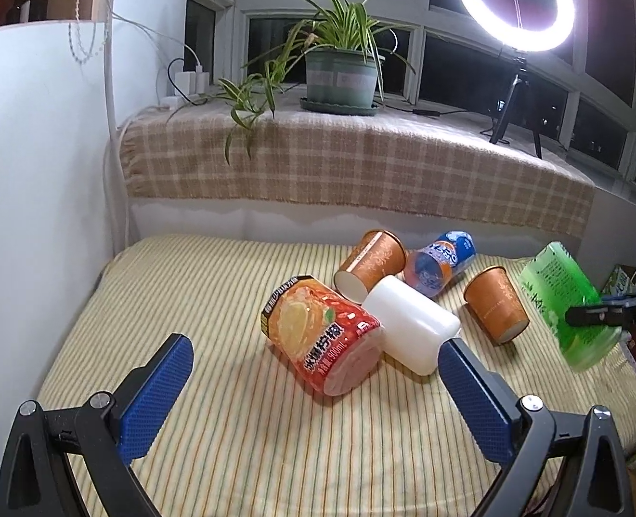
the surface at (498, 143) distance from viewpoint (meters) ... 0.46
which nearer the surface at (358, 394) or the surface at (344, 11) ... surface at (358, 394)
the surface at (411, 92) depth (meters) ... 0.99
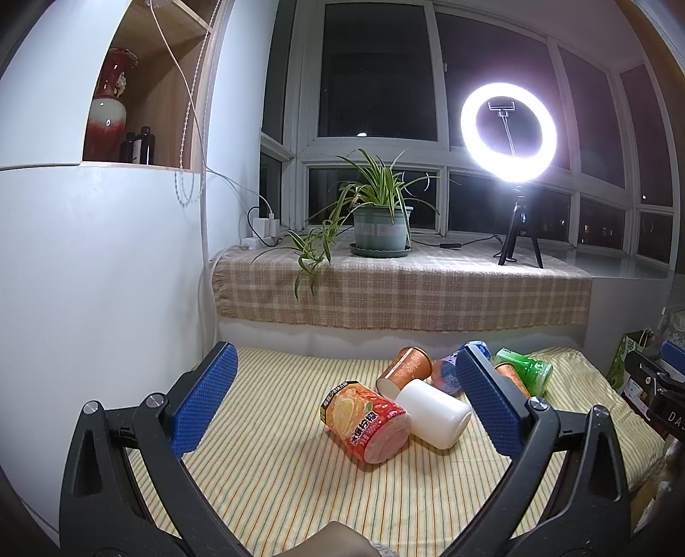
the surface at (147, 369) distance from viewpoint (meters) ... 0.33
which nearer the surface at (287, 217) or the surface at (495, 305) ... surface at (495, 305)
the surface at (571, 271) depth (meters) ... 0.49
